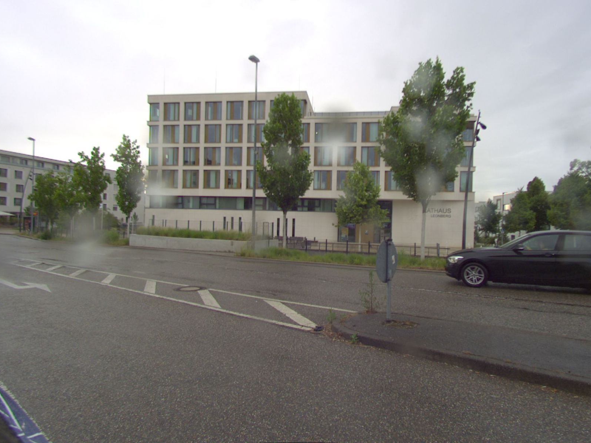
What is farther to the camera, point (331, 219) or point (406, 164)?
point (331, 219)

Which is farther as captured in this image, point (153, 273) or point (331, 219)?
point (331, 219)

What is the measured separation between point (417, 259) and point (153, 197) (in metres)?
48.4

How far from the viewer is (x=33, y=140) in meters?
38.2

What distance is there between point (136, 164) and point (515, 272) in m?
24.8

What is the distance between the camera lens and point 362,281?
10.1m

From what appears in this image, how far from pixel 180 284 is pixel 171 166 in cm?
4900

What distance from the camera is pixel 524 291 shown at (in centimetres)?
839

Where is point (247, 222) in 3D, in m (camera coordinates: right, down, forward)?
(-6.92, 0.16, 53.32)

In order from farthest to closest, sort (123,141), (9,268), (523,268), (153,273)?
(123,141) → (9,268) → (153,273) → (523,268)

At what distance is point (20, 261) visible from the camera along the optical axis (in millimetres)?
16029

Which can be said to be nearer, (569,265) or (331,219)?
(569,265)

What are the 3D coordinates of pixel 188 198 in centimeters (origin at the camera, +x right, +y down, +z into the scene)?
(-1575, -339, 5451)

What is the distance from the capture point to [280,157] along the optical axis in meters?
17.8

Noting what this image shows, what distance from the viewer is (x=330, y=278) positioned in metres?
10.7

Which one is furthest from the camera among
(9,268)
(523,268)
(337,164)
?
(337,164)

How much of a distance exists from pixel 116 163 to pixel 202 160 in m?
29.0

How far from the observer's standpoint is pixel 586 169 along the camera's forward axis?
55829 millimetres

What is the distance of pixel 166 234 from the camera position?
74.3 feet

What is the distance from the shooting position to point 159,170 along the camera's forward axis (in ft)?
181

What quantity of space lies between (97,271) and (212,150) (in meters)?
43.6

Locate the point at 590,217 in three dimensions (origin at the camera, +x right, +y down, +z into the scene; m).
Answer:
(26.74, -0.39, 33.33)

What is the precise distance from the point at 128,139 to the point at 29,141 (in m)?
20.2
